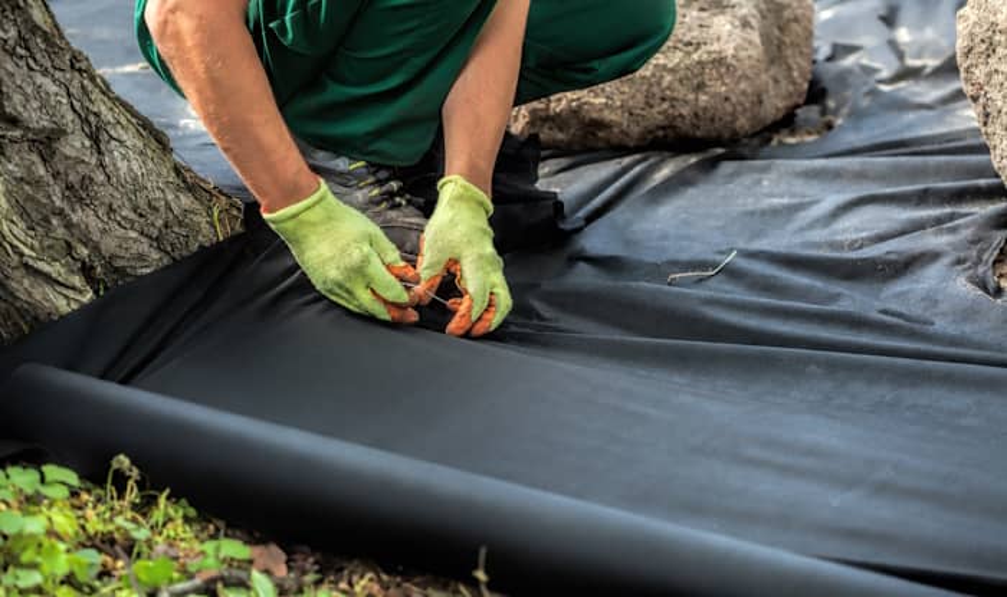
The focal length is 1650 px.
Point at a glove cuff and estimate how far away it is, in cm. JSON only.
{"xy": [299, 206], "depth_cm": 179.8}
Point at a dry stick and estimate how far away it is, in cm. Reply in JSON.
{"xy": [704, 272], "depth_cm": 213.5}
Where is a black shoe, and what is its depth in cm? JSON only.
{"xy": [373, 196], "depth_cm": 201.9}
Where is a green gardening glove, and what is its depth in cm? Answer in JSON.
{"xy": [463, 259], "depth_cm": 186.9}
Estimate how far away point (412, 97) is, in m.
1.951
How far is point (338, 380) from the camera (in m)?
1.764
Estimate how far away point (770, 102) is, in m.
2.678
